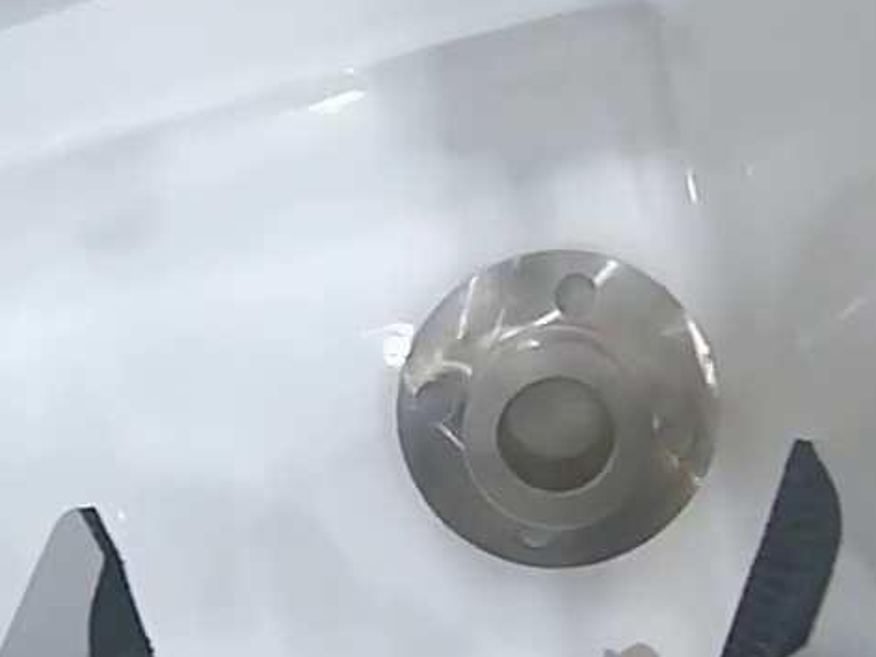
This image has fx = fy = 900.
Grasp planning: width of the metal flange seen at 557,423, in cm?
Around 6.1cm across.

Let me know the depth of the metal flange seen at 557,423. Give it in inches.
Somewhere near 6.8in.

